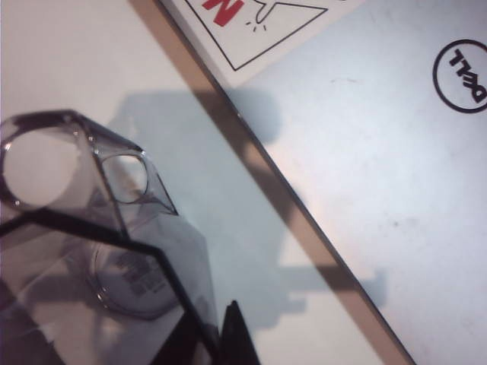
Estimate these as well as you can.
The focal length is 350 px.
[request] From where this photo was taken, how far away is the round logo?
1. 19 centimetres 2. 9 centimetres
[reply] 1
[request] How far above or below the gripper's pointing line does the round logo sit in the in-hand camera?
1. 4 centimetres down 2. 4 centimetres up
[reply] 2
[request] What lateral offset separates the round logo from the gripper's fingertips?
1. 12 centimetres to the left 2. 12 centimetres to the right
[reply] 2
